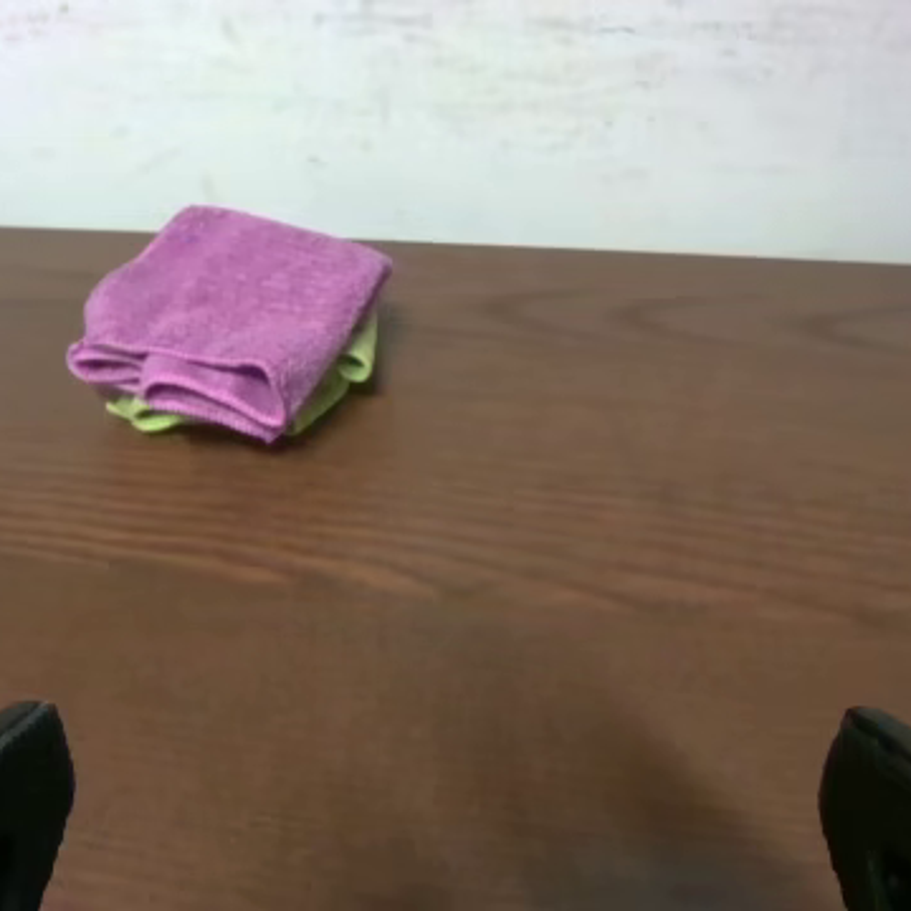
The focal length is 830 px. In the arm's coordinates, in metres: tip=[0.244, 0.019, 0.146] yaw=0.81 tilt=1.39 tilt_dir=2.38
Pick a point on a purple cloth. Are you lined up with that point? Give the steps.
Purple cloth: at (221, 317)
Where the gripper would land if lowered straight down: below the image
Gap right in the image ≈ -0.105 m
Gap up in the image ≈ 0.303 m
Image right, in the arm's axes = (cos(yaw), sin(yaw)) = (cos(0.81), sin(0.81)) = (0.689, 0.724)
Image up, in the arm's axes = (-sin(yaw), cos(yaw)) = (-0.724, 0.689)
Move = gap right × image right + gap up × image up = -0.105 × (0.689, 0.724) + 0.303 × (-0.724, 0.689) = (-0.292, 0.133) m
Goal = tip + move = (0.244, 0.019) + (-0.292, 0.133) = (-0.048, 0.152) m
Length of the move = √((-0.292)² + 0.133²) = 0.321 m
Lined up (within 0.02 m)? 0.321 ≥ 0.02, so no
